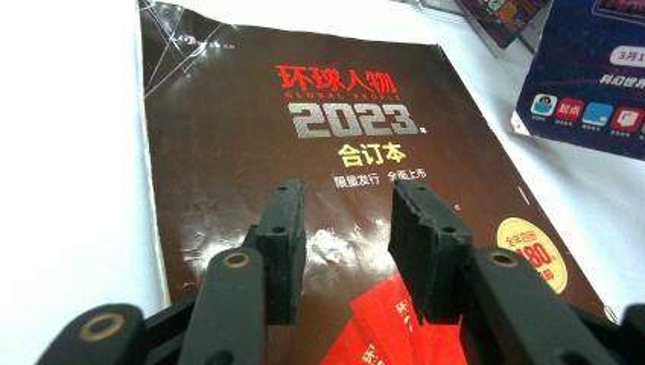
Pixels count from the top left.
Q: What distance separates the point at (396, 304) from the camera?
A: about 13.9 centimeters
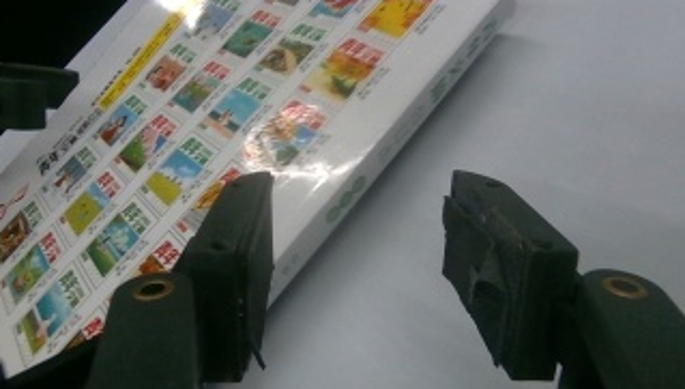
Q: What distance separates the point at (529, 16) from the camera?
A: about 19.7 centimeters
